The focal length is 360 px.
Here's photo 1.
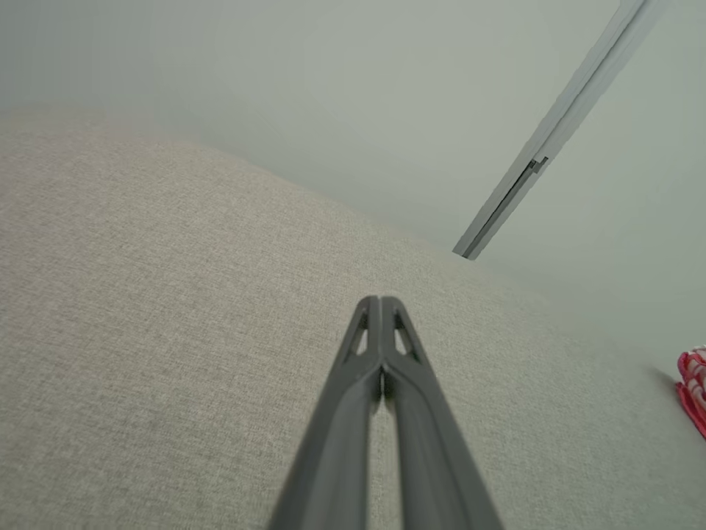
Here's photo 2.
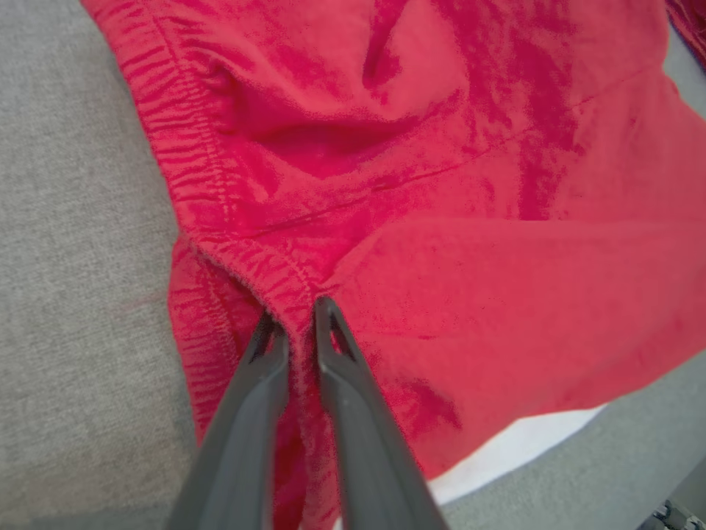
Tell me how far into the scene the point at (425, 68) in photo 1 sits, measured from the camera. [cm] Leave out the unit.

61.7

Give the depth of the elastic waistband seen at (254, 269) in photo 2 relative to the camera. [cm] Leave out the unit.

10.1

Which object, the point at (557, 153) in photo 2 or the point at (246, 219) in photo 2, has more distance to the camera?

point at (557, 153) in photo 2

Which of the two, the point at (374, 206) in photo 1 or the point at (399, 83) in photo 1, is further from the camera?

point at (374, 206) in photo 1

